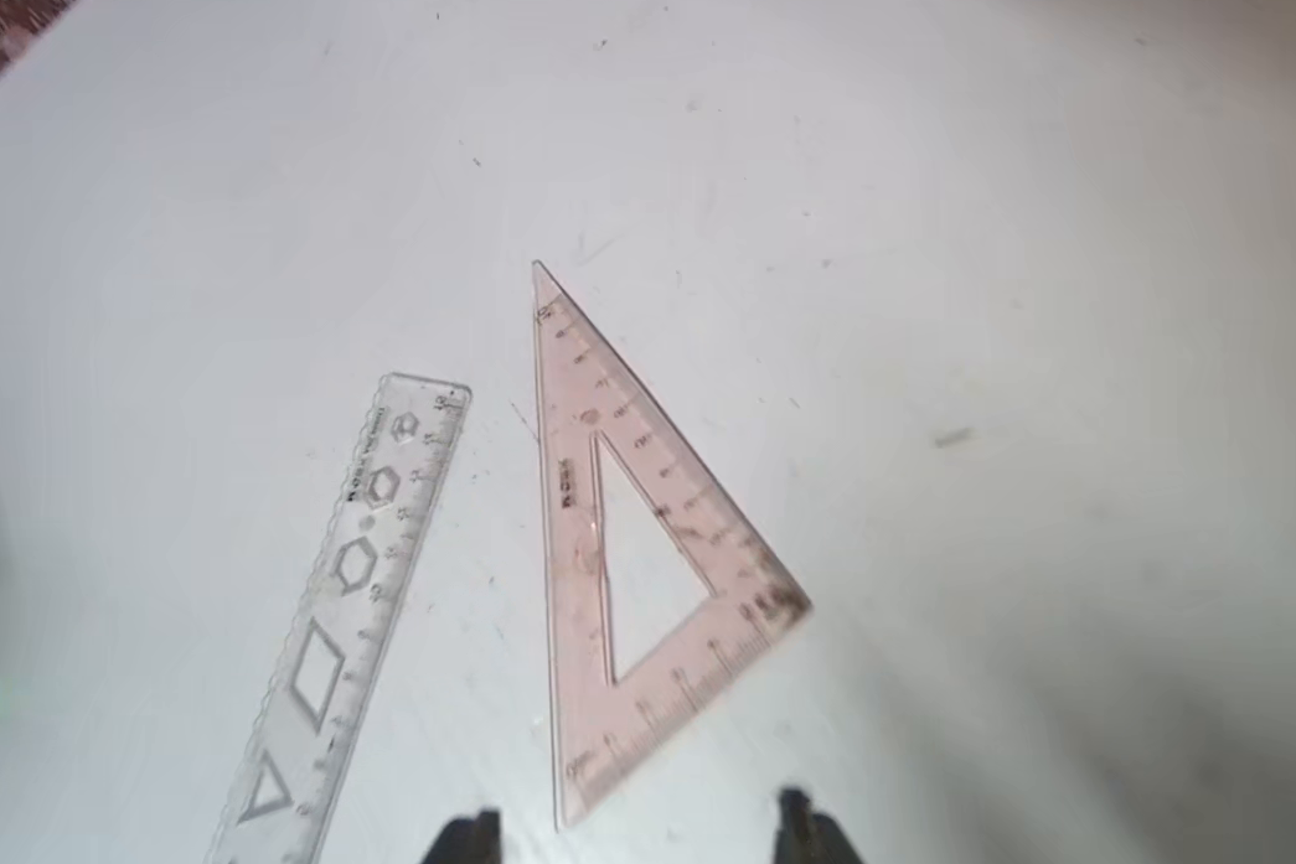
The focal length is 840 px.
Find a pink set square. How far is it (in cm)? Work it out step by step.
Position in the image: (573, 547)
Edge pixels: (546, 545), (759, 535)
Size in pixels = √((759 − 546)² + (545 − 535)²) = 213 px
Physical size ≈ 5.1 cm
Depth = focal length × physical size ÷ size in pixels = 840 × 5.1 ÷ 213 = 20.1 cm
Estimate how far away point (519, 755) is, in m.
0.18
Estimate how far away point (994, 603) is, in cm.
16.1
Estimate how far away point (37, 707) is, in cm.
24.2
